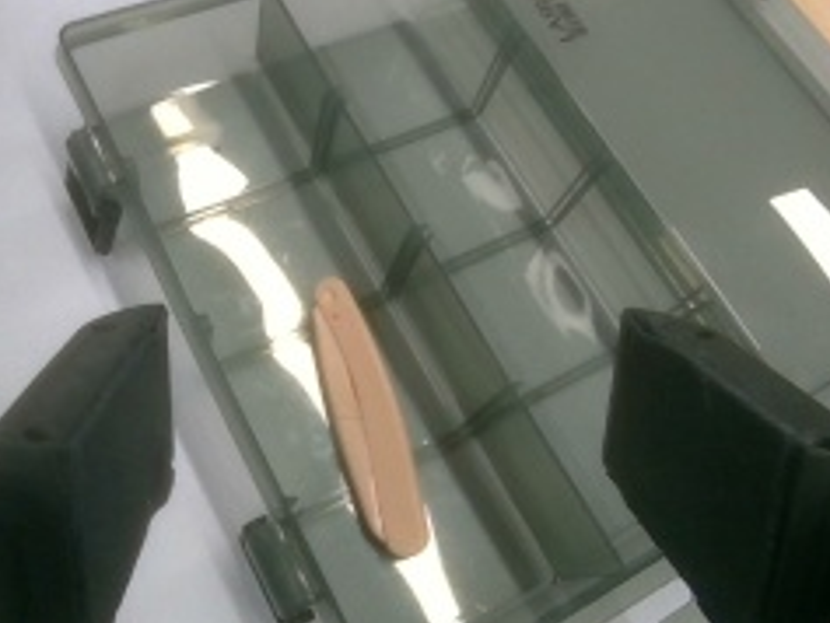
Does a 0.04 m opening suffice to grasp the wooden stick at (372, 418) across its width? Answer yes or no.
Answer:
Yes.
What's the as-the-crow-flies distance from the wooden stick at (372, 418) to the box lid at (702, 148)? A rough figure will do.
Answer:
Roughly 16 cm in a straight line.
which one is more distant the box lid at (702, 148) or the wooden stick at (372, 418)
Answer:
Looks like the box lid.
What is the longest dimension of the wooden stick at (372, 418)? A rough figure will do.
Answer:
Looks like 8 cm.
